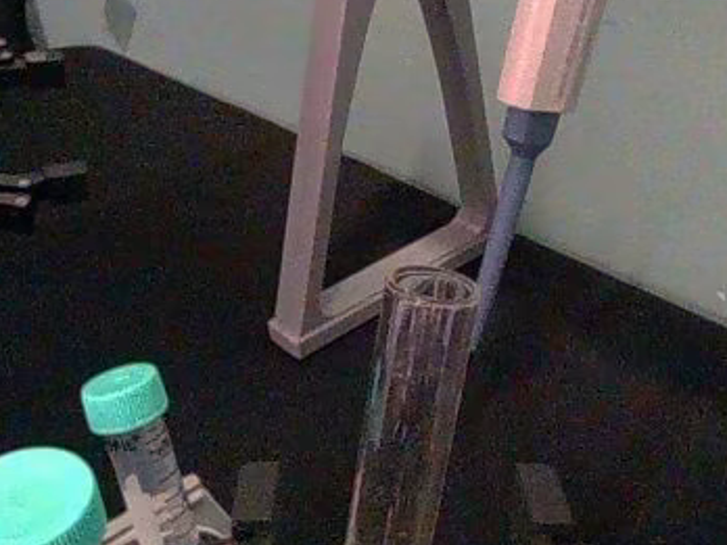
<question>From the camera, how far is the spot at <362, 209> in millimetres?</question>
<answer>approximately 549 mm</answer>
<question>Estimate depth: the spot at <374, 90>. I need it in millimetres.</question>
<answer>approximately 567 mm</answer>
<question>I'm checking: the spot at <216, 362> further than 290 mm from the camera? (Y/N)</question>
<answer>Y</answer>
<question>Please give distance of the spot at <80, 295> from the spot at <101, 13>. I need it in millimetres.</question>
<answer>approximately 473 mm</answer>
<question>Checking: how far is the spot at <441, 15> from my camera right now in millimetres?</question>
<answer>approximately 400 mm</answer>
